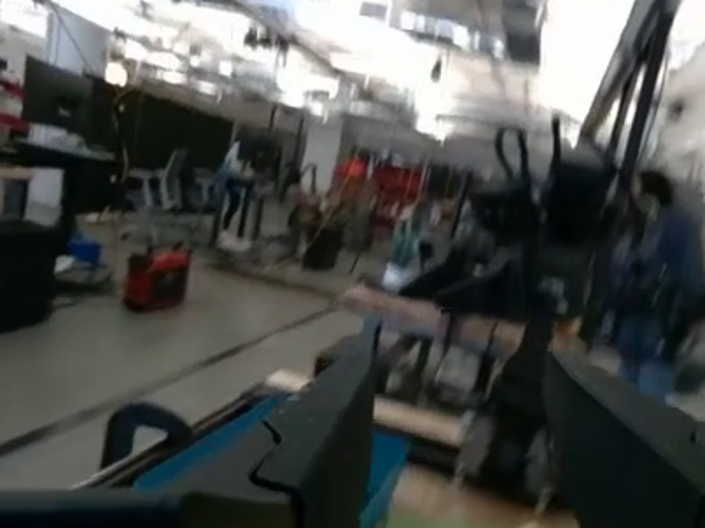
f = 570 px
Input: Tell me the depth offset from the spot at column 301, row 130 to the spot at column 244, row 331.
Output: -4 ft.
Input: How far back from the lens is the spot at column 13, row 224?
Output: 11 ft.
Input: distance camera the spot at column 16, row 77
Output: 13 ft.
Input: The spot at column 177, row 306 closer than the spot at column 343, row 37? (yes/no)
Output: Yes.
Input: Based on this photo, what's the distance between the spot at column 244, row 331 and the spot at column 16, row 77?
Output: 7 ft.
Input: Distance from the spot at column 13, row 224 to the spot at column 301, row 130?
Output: 8 ft.
